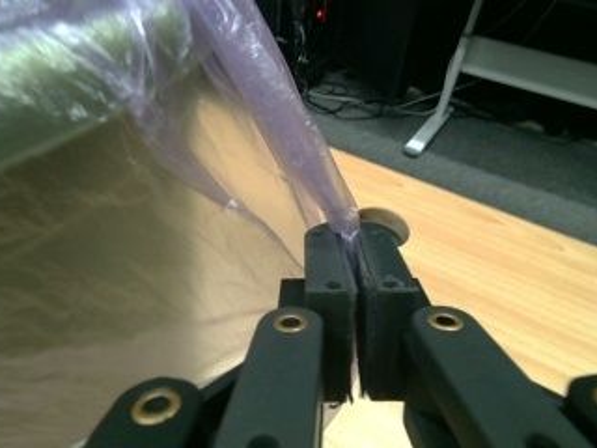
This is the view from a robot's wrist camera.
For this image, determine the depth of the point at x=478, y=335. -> 0.063 m
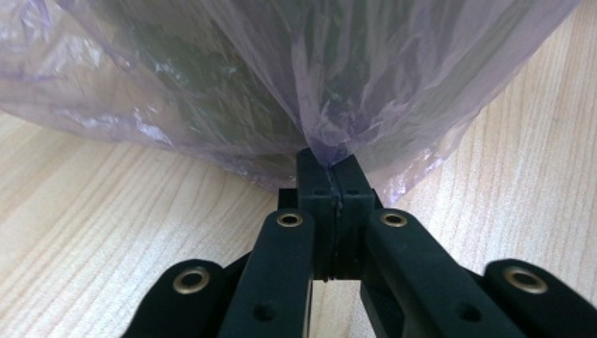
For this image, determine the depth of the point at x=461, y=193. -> 0.129 m
